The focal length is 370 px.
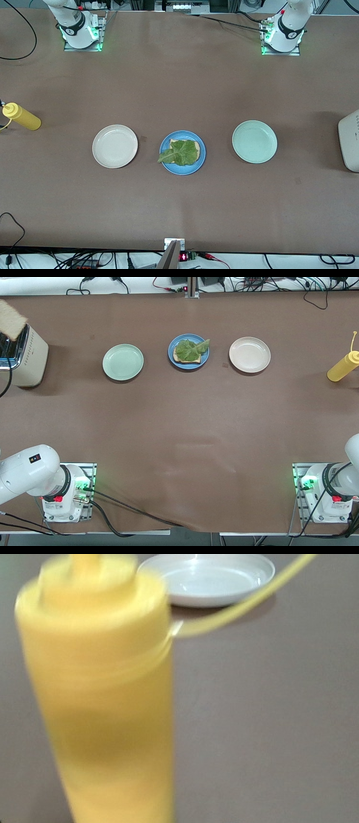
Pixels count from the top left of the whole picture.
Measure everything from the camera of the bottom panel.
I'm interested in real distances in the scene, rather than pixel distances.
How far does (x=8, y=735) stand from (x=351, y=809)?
0.27 metres

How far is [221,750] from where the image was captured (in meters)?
0.30

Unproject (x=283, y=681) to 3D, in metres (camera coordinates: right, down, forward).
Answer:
(0.098, -0.007, 0.369)

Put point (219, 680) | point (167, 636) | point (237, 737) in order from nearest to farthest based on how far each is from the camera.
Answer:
point (167, 636) < point (237, 737) < point (219, 680)

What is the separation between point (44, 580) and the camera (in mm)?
131

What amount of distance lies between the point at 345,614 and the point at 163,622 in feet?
1.29

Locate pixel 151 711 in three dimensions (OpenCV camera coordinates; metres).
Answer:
(-0.012, 0.010, 0.162)

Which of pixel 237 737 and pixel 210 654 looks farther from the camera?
pixel 210 654

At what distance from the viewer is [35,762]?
28.7cm

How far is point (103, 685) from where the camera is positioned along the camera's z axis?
140mm

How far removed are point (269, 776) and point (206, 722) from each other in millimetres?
71

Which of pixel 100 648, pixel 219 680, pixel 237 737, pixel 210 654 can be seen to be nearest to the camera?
pixel 100 648

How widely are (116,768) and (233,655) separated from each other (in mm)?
263

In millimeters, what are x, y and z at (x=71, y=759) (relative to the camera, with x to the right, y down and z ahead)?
(-50, 33, 168)

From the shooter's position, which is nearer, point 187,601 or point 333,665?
point 333,665

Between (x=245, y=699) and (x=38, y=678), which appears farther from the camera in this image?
(x=245, y=699)

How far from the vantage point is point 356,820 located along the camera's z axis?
24.9 cm

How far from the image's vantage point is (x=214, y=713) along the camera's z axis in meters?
0.33

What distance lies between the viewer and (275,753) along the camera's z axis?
0.970 ft

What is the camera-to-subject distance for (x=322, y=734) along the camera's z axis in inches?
12.28

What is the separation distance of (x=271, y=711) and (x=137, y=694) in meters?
0.21

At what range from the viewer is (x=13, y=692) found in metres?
0.36

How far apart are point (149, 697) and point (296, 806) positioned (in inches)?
6.11
